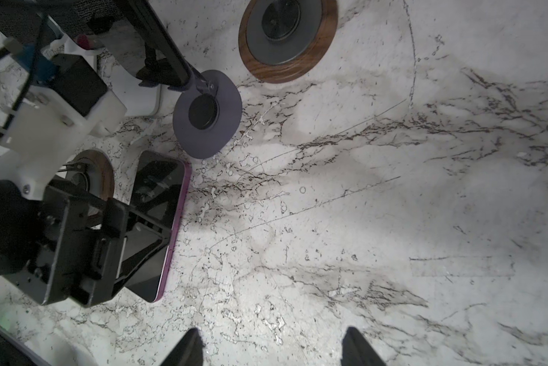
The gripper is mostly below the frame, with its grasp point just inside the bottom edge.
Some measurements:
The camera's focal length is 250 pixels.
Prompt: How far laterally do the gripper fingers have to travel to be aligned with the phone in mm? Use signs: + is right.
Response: -121

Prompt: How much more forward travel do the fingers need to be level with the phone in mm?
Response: 189

